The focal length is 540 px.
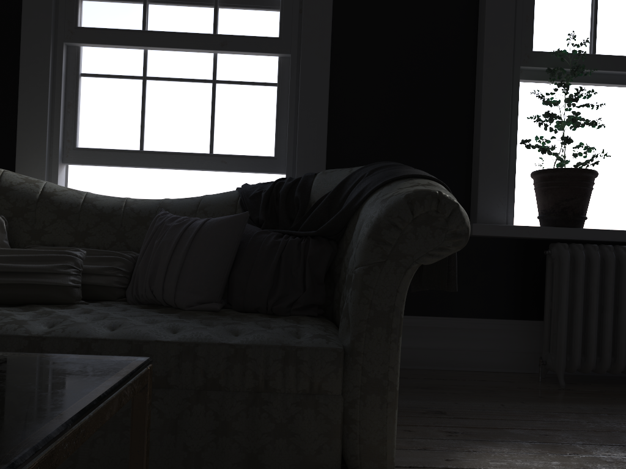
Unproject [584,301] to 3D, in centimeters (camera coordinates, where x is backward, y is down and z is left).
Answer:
(-317, 33, -159)

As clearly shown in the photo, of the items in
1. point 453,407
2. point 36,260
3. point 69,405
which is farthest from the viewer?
point 453,407

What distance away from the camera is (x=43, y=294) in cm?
221

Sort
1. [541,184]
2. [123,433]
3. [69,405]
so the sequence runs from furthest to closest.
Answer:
[541,184], [123,433], [69,405]

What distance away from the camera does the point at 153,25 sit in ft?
10.8

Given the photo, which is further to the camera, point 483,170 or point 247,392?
point 483,170

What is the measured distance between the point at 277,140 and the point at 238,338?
1819 millimetres

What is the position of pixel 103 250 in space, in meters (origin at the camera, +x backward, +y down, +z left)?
(-2.65, 0.02, 1.03)

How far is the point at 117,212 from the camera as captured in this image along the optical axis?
274 centimetres

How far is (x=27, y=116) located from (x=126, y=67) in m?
0.65

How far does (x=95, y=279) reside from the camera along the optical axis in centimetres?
244

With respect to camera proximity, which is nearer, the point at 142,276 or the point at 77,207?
the point at 142,276

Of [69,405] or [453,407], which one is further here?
[453,407]

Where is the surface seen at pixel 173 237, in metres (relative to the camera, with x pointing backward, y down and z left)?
(-2.37, -0.03, 0.61)

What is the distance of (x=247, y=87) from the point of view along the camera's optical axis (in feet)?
11.0

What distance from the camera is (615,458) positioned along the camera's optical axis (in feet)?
6.60

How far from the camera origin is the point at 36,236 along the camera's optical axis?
104 inches

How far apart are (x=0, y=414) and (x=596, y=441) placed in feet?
7.55

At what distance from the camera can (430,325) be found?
3.41 metres

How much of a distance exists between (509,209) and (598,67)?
104cm

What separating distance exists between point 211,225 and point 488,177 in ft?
5.93

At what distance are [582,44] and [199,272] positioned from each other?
2538mm

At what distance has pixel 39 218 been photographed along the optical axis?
2669 millimetres
